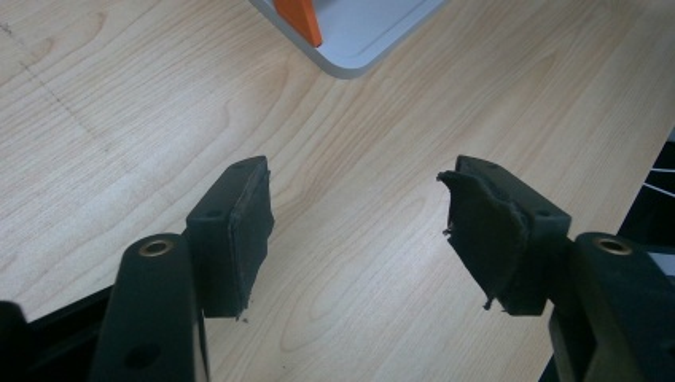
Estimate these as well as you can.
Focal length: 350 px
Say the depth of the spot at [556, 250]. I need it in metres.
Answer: 0.077 metres
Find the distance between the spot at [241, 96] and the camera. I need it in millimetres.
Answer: 221 millimetres
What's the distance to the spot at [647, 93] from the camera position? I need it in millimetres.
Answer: 308 millimetres
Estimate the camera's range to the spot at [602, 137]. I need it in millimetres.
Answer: 281 millimetres
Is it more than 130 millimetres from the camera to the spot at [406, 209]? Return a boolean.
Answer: true
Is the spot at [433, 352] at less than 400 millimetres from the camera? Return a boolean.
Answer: true
